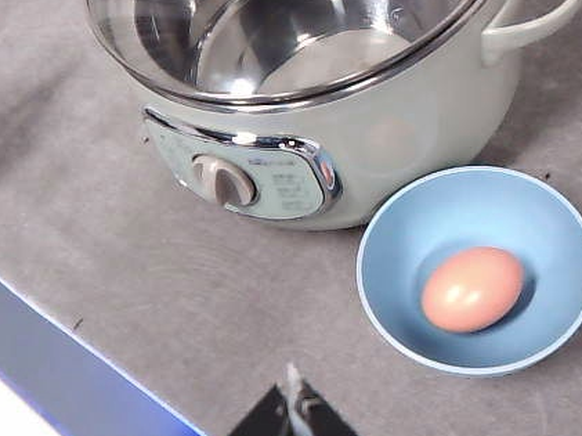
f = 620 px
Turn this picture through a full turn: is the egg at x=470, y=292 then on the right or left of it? right
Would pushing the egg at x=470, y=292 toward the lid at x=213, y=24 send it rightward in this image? no
